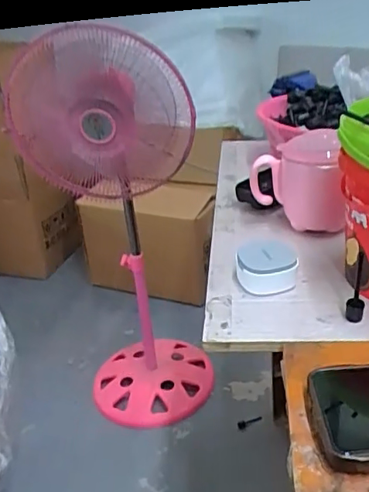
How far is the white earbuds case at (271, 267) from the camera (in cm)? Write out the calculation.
Opposite edges: (235, 266), (298, 266)
Actual size ≈ 5.9 cm
Apparent size = 298 - 235 = 63 px
Focal length ≈ 540 px
Depth = focal length * actual size / apparent size = 540 * 5.9 / 63 = 50.6 cm
